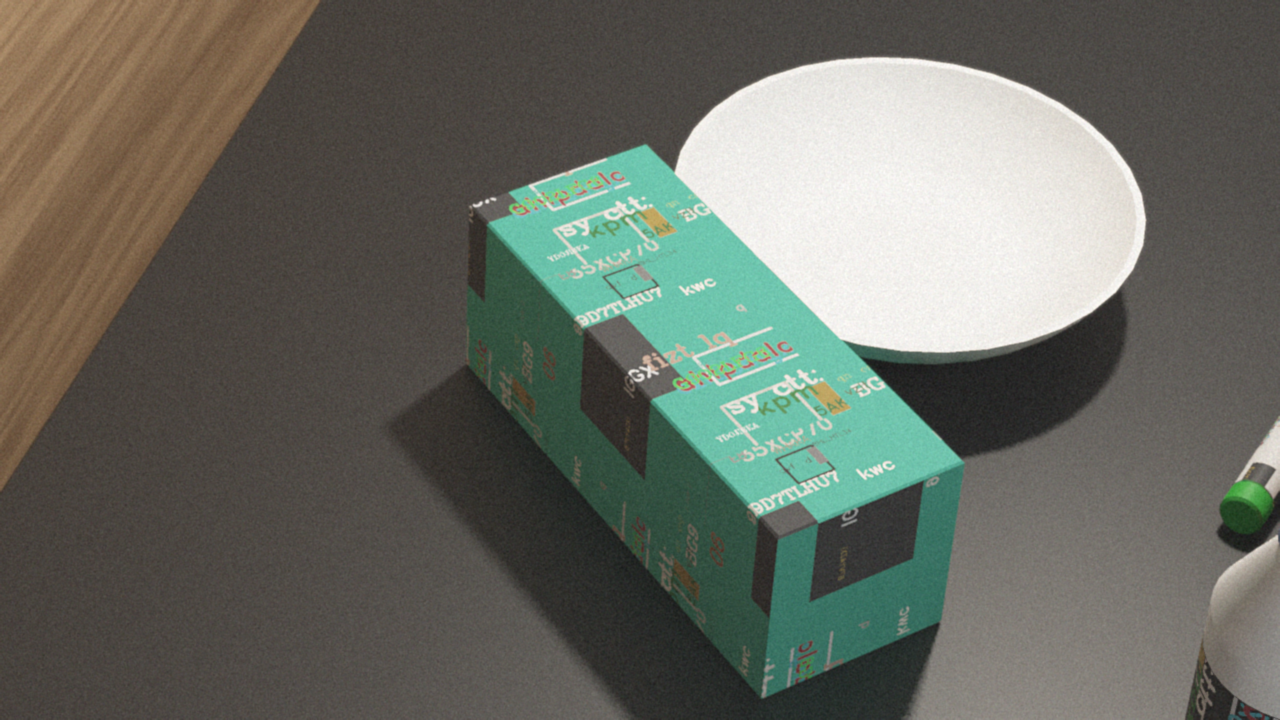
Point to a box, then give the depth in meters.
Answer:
(710, 418), 1.143 meters

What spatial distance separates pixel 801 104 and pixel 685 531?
24.8 cm

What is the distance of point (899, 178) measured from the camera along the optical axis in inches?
53.18

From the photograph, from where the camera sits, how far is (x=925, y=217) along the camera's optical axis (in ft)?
4.384

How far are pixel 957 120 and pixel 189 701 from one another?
1.296ft

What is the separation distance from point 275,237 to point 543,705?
0.253m

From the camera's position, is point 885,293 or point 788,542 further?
point 885,293

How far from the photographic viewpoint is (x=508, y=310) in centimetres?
122.0

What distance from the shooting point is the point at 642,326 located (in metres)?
1.176

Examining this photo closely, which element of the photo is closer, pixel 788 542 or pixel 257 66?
pixel 788 542

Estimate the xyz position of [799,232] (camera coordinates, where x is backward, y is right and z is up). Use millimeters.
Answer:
(-1326, 59, 47)

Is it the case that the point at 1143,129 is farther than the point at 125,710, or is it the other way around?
the point at 1143,129

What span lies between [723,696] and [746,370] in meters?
0.105

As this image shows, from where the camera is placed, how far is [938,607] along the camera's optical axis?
1.175 meters

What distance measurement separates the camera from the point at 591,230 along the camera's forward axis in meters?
1.212

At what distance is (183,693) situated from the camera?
1.140 m

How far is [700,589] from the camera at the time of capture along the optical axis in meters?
1.162

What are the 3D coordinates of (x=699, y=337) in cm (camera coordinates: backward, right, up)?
(-117.3, 1.9, 0.7)
